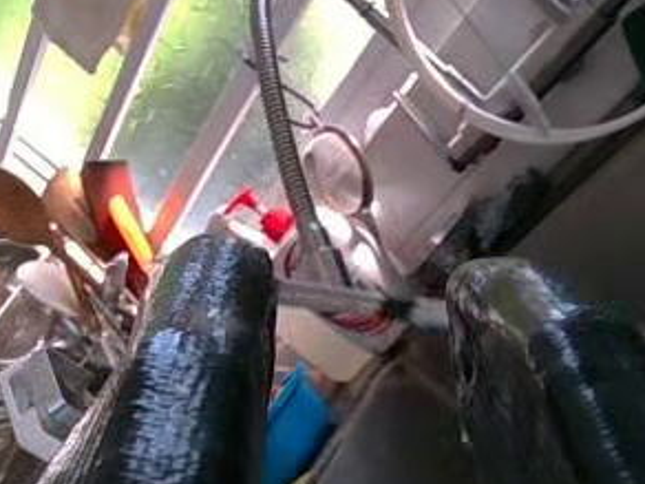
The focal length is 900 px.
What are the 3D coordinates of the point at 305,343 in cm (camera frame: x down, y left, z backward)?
(9.7, 1.6, -84.1)

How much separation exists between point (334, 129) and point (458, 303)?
662mm

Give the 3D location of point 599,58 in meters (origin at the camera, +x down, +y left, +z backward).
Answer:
(-0.124, -0.187, -0.598)

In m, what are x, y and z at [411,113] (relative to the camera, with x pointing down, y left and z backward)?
(-0.099, -0.069, -0.685)

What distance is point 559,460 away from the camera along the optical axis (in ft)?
0.212

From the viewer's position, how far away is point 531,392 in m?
0.071

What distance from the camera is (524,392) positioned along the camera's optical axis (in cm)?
7.3

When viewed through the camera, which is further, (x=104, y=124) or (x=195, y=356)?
(x=104, y=124)

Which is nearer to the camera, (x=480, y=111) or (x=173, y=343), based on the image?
(x=173, y=343)

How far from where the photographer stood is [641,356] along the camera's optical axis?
2.71 inches

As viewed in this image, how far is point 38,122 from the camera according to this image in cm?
94.6

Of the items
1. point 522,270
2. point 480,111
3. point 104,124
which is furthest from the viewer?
point 104,124

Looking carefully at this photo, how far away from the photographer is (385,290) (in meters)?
0.754

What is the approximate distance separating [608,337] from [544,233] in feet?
1.891

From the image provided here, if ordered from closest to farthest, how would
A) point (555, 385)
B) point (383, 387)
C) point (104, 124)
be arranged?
point (555, 385)
point (383, 387)
point (104, 124)

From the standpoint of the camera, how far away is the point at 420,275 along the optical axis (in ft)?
2.481

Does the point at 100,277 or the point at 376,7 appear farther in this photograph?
the point at 100,277

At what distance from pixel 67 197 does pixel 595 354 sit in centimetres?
85.2

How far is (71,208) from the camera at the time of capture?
2.859 feet

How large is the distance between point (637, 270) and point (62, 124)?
606mm

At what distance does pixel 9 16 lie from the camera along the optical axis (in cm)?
90.0

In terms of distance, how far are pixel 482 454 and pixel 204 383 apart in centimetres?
3.4

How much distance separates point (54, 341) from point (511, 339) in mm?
833
